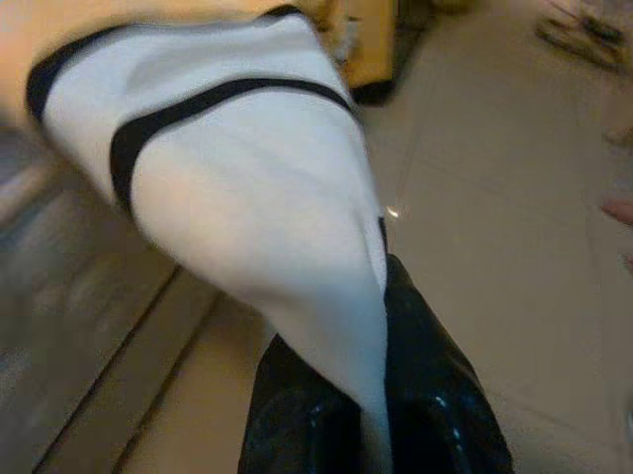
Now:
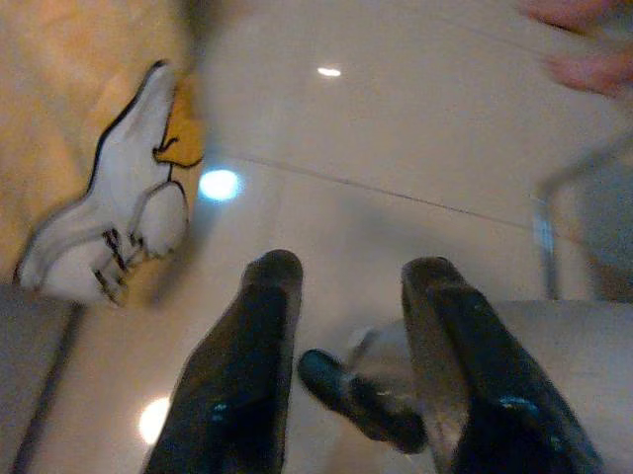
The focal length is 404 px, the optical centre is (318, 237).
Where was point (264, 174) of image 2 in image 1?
hidden
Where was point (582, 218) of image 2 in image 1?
out of view
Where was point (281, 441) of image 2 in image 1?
on the gripper
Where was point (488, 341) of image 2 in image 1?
on the gripper
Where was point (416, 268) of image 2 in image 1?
on the gripper
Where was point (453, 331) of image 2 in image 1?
on the gripper
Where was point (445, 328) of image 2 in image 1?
on the gripper
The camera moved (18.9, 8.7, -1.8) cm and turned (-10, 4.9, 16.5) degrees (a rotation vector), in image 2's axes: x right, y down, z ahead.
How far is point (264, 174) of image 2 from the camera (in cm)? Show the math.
In image 1: hidden, so can't triangulate
Estimated depth ≈ 76.0 cm
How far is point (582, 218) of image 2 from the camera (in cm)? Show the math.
In image 1: out of view, so can't triangulate
Estimated depth ≈ 88.3 cm
